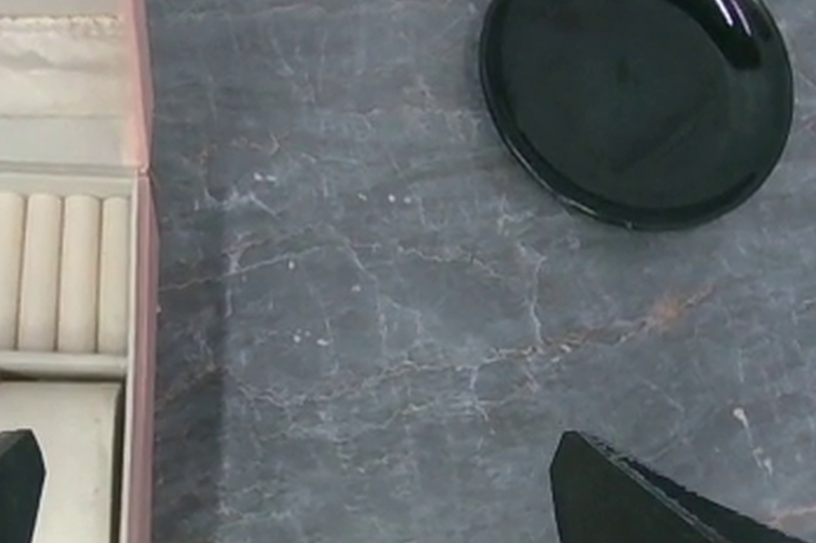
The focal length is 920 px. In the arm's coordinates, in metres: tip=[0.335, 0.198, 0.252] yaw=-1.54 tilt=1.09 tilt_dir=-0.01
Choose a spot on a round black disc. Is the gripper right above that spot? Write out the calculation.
Round black disc: pixel (637, 73)
Spot straight below the gripper: (252, 501)
Error right in the image ≈ 0.180 m
Error up in the image ≈ 0.199 m
Image right, in the arm's axes = (cos(yaw), sin(yaw)) = (cos(-1.54), sin(-1.54)) = (0.031, -1.000)
Image up, in the arm's axes = (-sin(yaw), cos(yaw)) = (1.000, 0.031)
Move = error right * image right + error up * image up = 0.180 * (0.031, -1.000) + 0.199 * (1.000, 0.031) = (0.205, -0.174) m
Goal = tip + move = (0.335, 0.198) + (0.205, -0.174) = (0.540, 0.024) m
Length of the move = sqrt(0.205^2 + (-0.174)^2) = 0.269 m
Lined up (within 0.02 m)? 0.269 >= 0.02, so no
